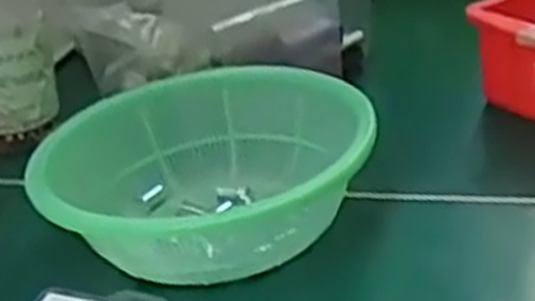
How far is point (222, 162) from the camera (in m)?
0.484
